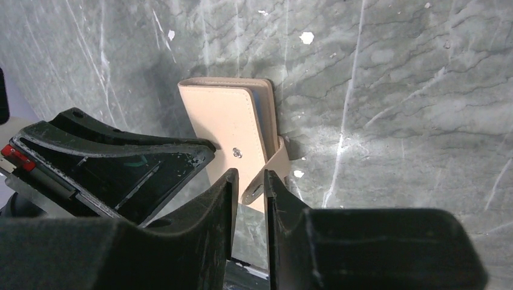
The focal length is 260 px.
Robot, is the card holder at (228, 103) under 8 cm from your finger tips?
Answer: Yes
